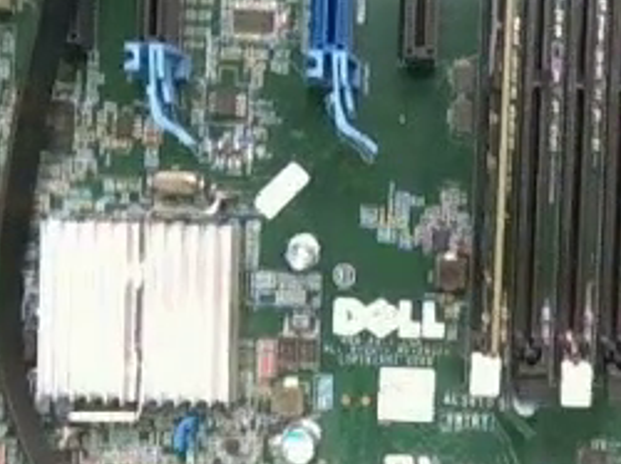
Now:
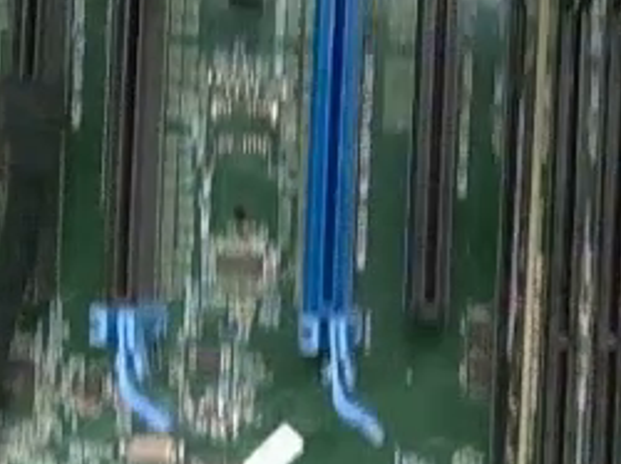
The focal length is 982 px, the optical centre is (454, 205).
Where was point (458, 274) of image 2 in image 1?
[445, 31]
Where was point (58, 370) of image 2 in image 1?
[94, 114]
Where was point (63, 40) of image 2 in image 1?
out of view
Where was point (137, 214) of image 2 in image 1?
out of view
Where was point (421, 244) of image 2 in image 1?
out of view
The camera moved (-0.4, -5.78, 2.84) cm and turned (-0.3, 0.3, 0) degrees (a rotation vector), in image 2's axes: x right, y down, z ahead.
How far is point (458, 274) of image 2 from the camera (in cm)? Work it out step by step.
Same point in image 1: (445, 31)
Lens distortion: small
Corrected for the turn = (445, 31) rotated by (0.3, -0.3, 0) degrees = (440, 26)
Disparity in y = 26 - 274 = -248 px
Pixels from centre = 26 - 205 = -179 px
Depth = (focal length · move down - pixels from centre · move ahead) / disparity = (982 · (-5.78) - (-179) · 2.84) / (-248) = (-5675.96 - (-508.36)) / (-248) = -5167.6 / (-248) = 20.8 cm
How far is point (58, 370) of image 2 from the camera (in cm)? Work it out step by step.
Same point in image 1: (94, 114)
Lens distortion: small
Corrected for the turn = (94, 114) rotated by (0.3, -0.3, 0) degrees = (88, 109)
Disparity in y = 109 - 370 = -261 px
Pixels from centre = 109 - 205 = -96 px
Depth = (focal length · move down - pixels from centre · move ahead) / disparity = (982 · (-5.78) - (-96) · 2.84) / (-261) = (-5675.96 - (-272.64)) / (-261) = -5403.32 / (-261) = 20.7 cm
